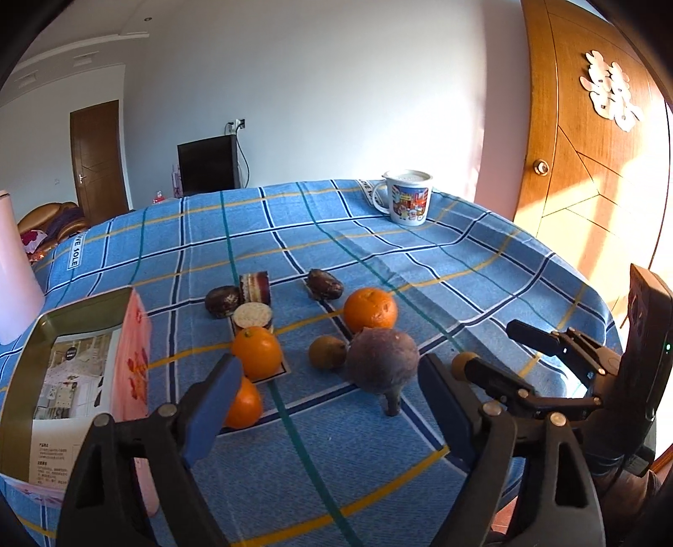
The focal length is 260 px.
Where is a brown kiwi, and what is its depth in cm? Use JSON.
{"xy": [328, 351], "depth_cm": 18.4}
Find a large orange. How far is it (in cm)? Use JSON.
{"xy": [370, 309], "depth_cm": 20.8}
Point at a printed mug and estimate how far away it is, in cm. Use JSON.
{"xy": [408, 195], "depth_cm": 43.7}
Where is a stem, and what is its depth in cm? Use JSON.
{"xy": [392, 402], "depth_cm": 15.7}
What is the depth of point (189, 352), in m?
0.193
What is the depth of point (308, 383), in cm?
17.9
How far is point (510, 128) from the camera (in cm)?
69.2
